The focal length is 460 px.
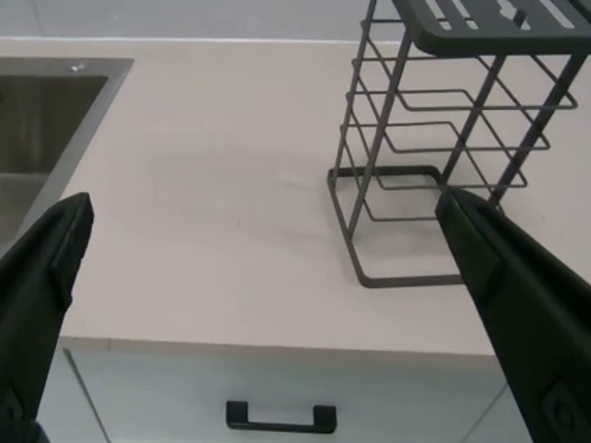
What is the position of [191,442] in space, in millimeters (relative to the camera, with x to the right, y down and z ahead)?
(-110, 235, 465)

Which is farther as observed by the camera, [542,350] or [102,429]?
[102,429]

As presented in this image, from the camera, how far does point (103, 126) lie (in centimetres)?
53.5

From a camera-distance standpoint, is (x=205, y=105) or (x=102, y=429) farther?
(x=205, y=105)

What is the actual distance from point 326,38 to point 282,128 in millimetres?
294

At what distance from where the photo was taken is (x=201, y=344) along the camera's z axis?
0.326m

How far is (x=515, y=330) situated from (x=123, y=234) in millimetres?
362

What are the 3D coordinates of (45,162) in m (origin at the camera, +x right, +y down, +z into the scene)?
(-0.399, -0.095, 0.682)

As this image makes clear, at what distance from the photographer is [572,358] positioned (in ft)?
0.277

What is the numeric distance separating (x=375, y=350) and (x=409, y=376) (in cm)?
5.7

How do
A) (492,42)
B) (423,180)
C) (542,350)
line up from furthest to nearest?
(423,180), (492,42), (542,350)

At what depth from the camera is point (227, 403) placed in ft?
1.319

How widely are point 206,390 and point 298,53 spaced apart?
1.782 feet

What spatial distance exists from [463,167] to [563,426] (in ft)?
1.548

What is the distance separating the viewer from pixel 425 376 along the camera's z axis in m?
0.377

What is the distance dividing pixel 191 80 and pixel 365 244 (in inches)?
14.81

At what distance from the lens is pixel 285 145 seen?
20.89 inches

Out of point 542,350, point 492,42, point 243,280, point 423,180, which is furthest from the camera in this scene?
point 423,180

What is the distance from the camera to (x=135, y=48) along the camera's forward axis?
2.330 feet

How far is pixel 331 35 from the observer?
2.535 feet

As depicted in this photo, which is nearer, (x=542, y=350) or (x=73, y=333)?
(x=542, y=350)

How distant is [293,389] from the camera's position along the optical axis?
0.384m

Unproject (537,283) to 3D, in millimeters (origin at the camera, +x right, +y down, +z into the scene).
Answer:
(48, 13, 99)
